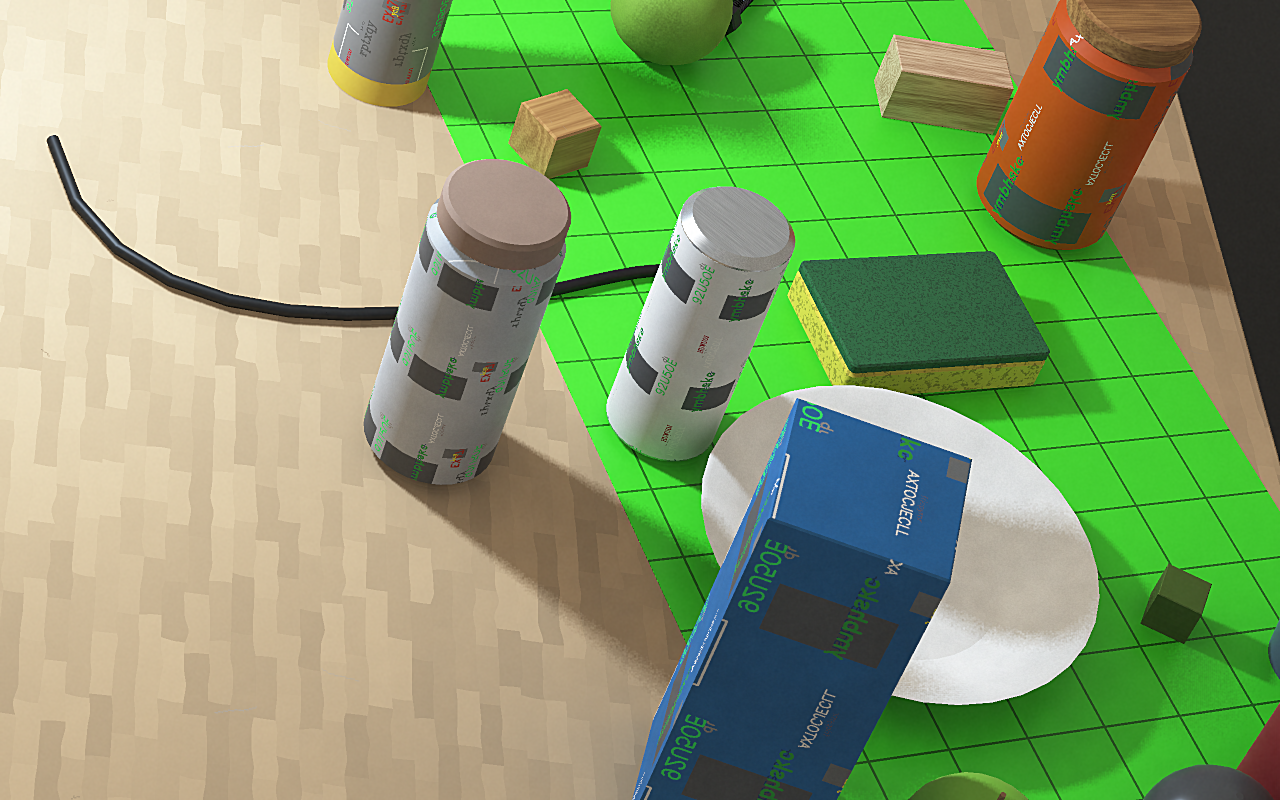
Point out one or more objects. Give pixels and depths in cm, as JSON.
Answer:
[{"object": "can", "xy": [699, 322], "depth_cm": 147.0}, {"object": "sponge", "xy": [918, 322], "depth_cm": 161.7}]

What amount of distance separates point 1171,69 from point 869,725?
485 millimetres

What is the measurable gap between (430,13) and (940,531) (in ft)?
1.60

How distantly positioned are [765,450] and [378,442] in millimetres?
186

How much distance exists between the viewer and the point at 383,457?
1.48 meters

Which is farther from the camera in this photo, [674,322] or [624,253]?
[624,253]

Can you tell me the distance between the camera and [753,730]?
1315 millimetres

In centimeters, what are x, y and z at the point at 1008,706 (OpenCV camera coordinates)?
(16.6, 13.8, 149.0)

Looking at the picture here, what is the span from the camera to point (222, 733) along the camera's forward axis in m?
1.36

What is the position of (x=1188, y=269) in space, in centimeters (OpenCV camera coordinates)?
(29.0, -6.9, 174.6)

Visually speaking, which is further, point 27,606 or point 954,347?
point 954,347

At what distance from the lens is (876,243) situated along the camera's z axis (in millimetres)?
1689

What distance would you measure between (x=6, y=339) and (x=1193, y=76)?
6.533 feet

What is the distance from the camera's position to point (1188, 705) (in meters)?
1.52

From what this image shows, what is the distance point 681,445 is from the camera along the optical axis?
60.08 inches

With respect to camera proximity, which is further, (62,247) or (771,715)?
(62,247)

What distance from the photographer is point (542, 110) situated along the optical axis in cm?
164.2

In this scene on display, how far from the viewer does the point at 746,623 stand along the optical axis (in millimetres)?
1275
